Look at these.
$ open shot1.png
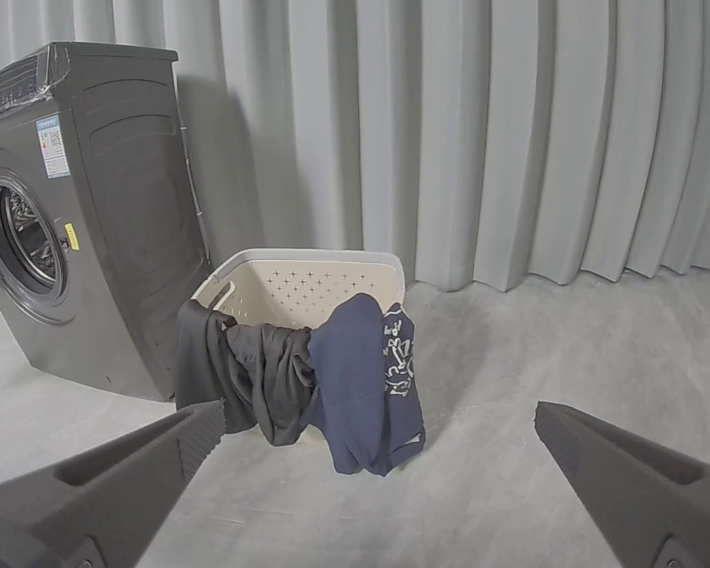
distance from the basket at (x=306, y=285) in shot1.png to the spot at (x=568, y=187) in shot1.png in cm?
89.3cm
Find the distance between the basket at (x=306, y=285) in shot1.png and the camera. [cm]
77.9cm
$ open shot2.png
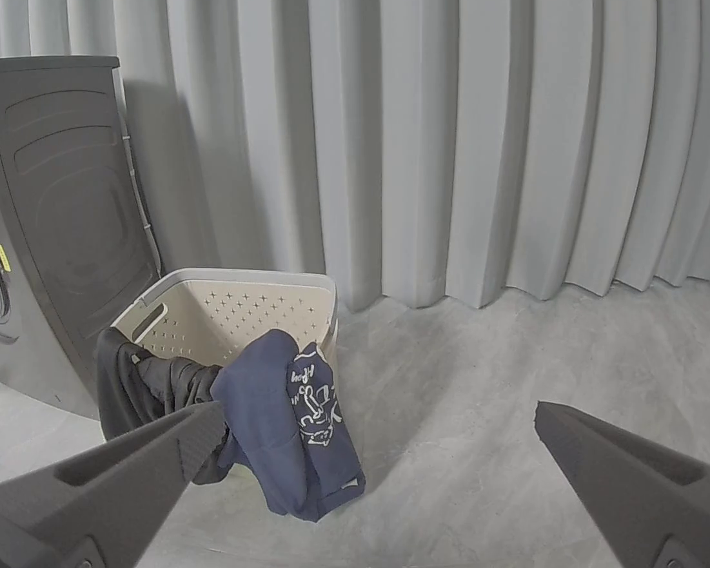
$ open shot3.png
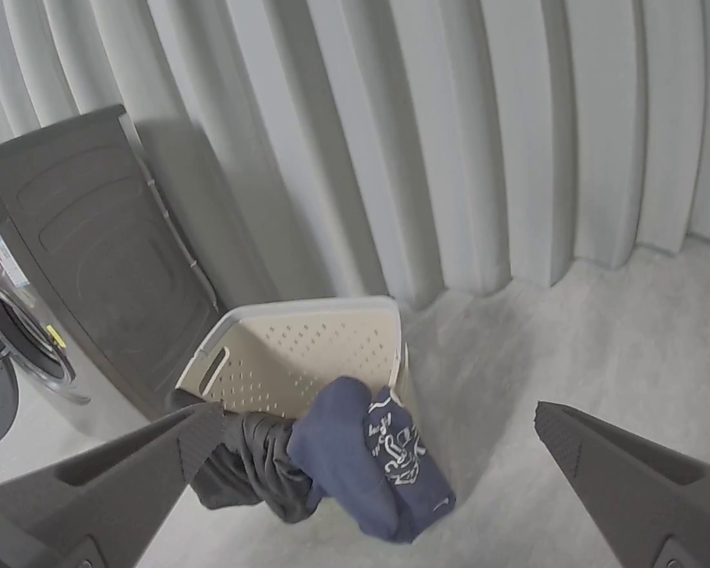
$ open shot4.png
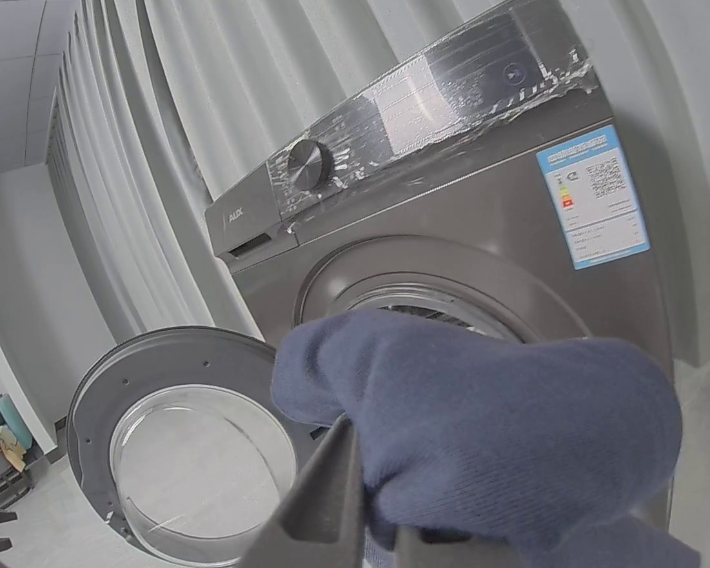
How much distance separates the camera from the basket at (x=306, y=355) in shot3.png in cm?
73.2cm
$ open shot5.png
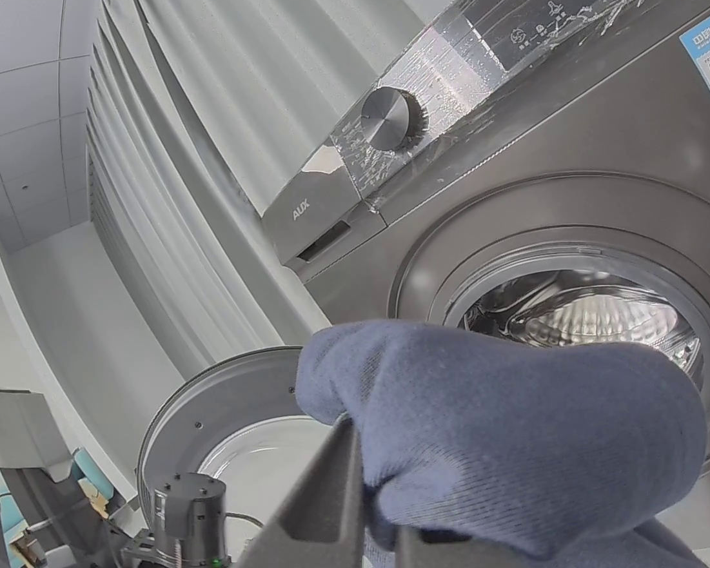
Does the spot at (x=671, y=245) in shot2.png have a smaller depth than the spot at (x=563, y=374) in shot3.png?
no
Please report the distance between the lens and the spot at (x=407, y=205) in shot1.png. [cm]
103.7cm
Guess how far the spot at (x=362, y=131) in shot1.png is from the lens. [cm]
95.1cm
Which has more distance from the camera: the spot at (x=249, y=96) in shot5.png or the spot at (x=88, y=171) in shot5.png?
the spot at (x=88, y=171) in shot5.png
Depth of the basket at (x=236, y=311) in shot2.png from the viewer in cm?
71.6cm
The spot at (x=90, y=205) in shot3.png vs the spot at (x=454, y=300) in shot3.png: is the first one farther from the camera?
no
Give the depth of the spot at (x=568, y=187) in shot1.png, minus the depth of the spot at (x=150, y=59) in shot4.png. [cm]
-22.0cm
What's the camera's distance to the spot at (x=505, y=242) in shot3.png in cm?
92.9cm
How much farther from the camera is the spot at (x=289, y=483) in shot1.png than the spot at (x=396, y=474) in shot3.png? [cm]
21.9cm
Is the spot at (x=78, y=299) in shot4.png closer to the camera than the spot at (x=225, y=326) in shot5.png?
no
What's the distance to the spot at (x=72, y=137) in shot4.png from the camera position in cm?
191.3cm
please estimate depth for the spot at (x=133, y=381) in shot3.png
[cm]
65.6cm
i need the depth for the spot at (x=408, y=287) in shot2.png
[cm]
107.7cm
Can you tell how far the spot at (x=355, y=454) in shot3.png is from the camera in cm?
39.1cm
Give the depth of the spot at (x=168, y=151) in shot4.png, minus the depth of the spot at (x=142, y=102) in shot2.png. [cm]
53.2cm
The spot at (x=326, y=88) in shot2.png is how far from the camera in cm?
78.1cm
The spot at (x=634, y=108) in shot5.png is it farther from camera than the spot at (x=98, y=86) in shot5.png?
no
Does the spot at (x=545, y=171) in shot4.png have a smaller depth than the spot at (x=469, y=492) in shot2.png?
yes
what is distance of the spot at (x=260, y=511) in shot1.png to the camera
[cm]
58.7cm
